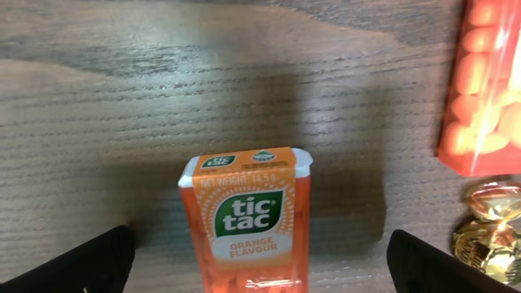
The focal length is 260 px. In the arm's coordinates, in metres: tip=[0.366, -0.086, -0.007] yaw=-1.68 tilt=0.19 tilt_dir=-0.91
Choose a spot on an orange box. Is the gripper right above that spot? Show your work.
Orange box: at (247, 220)
Spot straight below the gripper: (255, 244)
Error right in the picture ≈ -0.002 m
Error up in the picture ≈ 0.019 m
Picture right, in the arm's axes = (cos(yaw), sin(yaw)) = (cos(-1.68), sin(-1.68)) = (-0.109, -0.994)
Picture up, in the arm's axes = (-sin(yaw), cos(yaw)) = (0.994, -0.109)
Move = error right * picture right + error up * picture up = -0.002 * (-0.109, -0.994) + 0.019 * (0.994, -0.109) = (0.019, 0.000) m
New position = tip + move = (0.366, -0.086) + (0.019, 0.000) = (0.385, -0.086) m
Distance to move = sqrt(0.019^2 + 0.000^2) = 0.019 m
Lined up (within 0.02 m)? 0.019 < 0.02, so yes
